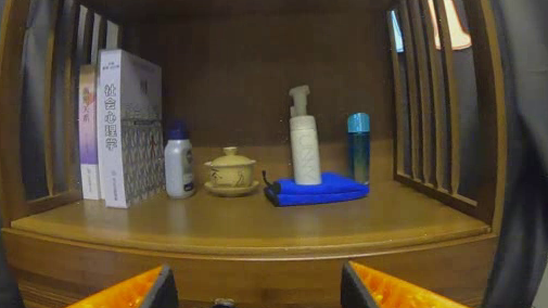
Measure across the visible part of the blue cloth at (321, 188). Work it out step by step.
True size ≈ 14.2 cm
Endpoints: (266, 194), (365, 184)
Apparent size = √((365 − 266)² + (194 − 184)²) = 100 px
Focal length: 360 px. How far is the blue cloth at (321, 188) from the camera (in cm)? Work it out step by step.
Depth = focal length × true size / apparent size = 360 × 14.2 / 100 = 51.1 cm
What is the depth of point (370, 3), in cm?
59.2
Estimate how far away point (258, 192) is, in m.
0.56
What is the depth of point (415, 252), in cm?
28.1
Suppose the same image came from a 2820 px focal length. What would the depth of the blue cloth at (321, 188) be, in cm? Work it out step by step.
Depth = focal length × true size / apparent size = 2820 × 14.2 / 100 = 400.4 cm
